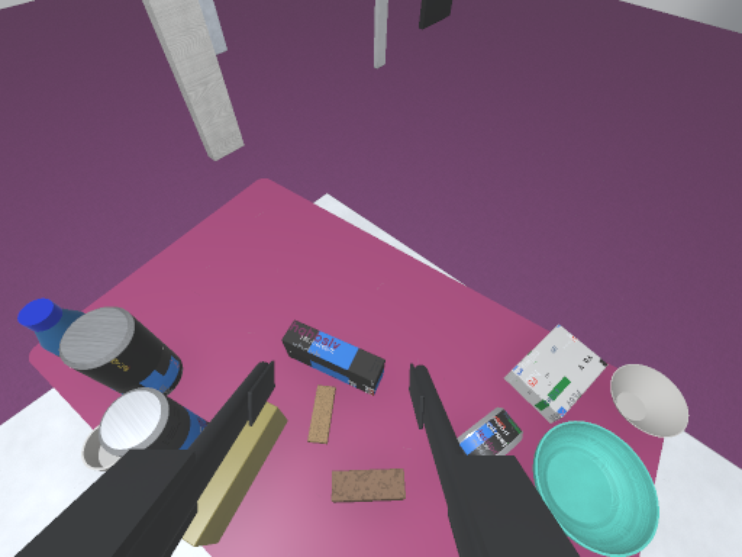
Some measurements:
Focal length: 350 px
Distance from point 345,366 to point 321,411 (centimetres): 6 cm
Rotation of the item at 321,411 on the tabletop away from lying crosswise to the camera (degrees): 84°
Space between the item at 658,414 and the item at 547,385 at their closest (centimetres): 1 cm
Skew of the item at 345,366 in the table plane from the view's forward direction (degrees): 67°
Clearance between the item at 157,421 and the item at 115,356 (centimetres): 5 cm
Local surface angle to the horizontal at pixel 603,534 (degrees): 41°
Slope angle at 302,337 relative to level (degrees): 0°
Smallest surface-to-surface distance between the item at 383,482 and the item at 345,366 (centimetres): 8 cm
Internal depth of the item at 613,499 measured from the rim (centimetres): 3 cm
